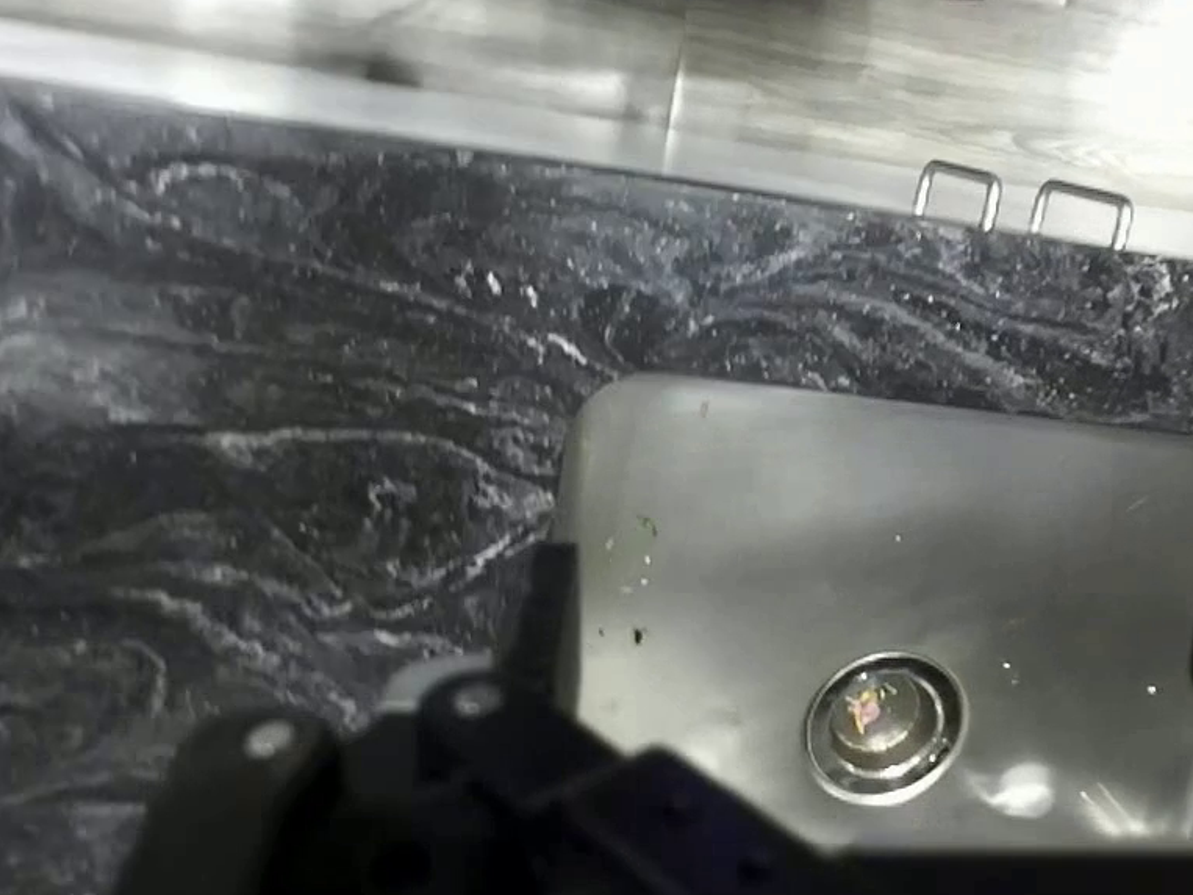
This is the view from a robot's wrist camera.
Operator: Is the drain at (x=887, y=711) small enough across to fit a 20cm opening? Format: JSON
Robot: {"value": true}
